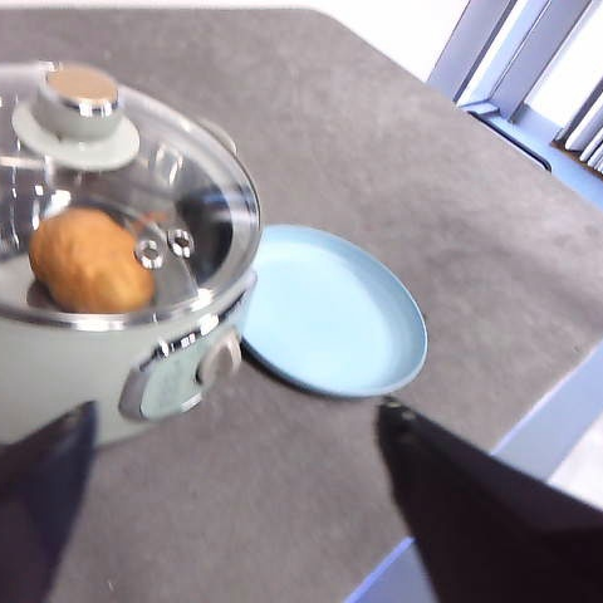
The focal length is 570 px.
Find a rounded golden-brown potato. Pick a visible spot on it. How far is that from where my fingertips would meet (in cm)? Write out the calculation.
Where the fingertips would meet: pixel (239, 417), depth: about 13.3 cm
Rounded golden-brown potato: pixel (81, 251), depth: about 35.7 cm
Ahead = object depth - fingertip depth = 35.7 - 13.3 = 22.4 cm
Right of the fingertips: about -9.9 cm
Down from the fingertips: about -5.9 cm
Straight-line distance = sqrt(ahead^2 + right^2 + down^2) = sqrt(22.4^2 + (-9.9)^2 + (-5.9)^2) = 25.2 cm
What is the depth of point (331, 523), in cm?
39.4
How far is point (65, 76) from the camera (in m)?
0.313
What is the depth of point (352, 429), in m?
0.454
